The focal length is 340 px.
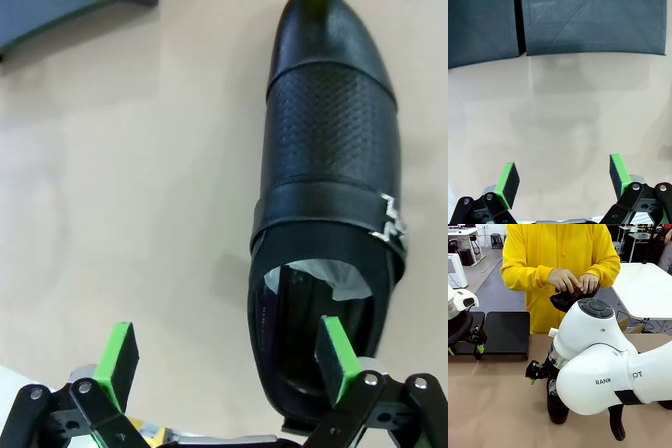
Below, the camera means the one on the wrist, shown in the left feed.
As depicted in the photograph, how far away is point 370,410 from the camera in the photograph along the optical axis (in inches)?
3.05

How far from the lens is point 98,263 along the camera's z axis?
299 millimetres

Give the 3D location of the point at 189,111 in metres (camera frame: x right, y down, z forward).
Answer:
(-0.026, -0.086, 0.250)

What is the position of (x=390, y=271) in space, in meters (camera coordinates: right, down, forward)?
(0.081, 0.023, 0.150)

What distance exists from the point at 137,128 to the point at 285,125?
13.7 centimetres

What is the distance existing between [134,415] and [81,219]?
21.7 cm

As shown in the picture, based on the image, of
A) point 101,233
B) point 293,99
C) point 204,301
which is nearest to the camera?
point 293,99

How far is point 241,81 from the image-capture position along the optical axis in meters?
0.234

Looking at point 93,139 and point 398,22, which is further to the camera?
point 93,139

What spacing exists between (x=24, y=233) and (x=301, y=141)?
30.8cm

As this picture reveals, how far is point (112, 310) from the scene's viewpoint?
303 millimetres

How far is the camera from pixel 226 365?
0.898ft

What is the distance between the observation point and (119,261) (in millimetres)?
291

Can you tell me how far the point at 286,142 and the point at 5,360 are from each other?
0.472 m

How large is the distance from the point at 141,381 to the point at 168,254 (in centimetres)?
14.1

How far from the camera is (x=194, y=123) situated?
250 mm

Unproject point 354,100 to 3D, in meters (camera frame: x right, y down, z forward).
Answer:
(0.073, -0.070, 0.172)

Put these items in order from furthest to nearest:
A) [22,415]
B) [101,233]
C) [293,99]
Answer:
[101,233] → [293,99] → [22,415]

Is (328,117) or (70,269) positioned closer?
(328,117)

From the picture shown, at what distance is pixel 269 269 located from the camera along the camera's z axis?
0.509 ft

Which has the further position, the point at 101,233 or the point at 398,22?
the point at 101,233

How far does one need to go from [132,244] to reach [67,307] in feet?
0.382

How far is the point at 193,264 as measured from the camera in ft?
0.881
